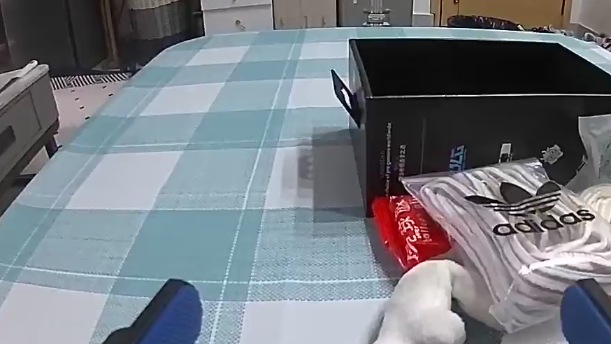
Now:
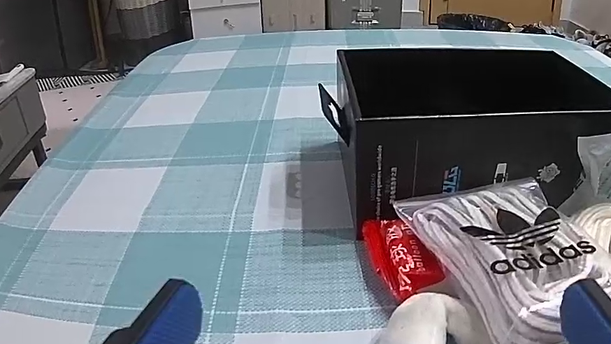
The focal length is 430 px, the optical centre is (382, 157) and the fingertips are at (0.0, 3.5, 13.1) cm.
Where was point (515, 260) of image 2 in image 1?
[517, 225]
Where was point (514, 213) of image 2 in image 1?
[517, 185]
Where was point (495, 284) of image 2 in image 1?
[497, 247]
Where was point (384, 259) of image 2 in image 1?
[392, 232]
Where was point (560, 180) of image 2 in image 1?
[563, 162]
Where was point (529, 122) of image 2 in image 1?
[532, 103]
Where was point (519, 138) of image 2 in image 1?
[523, 119]
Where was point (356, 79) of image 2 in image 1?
[367, 64]
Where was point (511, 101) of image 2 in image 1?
[516, 85]
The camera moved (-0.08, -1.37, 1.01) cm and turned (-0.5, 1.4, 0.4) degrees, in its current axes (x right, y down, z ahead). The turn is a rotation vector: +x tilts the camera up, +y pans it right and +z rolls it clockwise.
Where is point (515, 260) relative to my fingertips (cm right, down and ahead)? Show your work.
Match in image 1: (517, 225)
Lens distortion: too large to triangulate
Depth by eye ~ 15.0 cm
Right of the camera ~ 4.9 cm
Down from the camera ~ 3.8 cm
Offset = (right, down, depth) - fingertips = (4.9, 3.8, 15.0) - (0.0, 3.5, 13.1) = (4.9, 0.3, 1.9) cm
If I closed now, would that point be between the fingertips? no
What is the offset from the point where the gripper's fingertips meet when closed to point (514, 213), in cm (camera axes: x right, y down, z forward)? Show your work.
Match in image 1: (517, 185)
Lens distortion: small
With the camera's turn undone = (517, 185) rotated by (0.5, -1.4, -0.4) degrees = (506, 180)
Parallax in y = 180 - 213 = -33 px
Pixels from centre = 180 - 157 = 23 px
Depth = (focal length * move down - pixels from centre * move ahead) / parallax = (430 * (-1.37) - 23 * 1.01) / (-33) = (-589.1 - 23.23) / (-33) = -612.33 / (-33) = 18.6 cm
Right of the camera ~ 5.9 cm
Down from the camera ~ 2.5 cm
Offset = (right, down, depth) - fingertips = (5.9, 2.5, 18.6) - (0.0, 3.5, 13.1) = (5.9, -1.0, 5.5) cm
If I closed now, would that point be between the fingertips? no
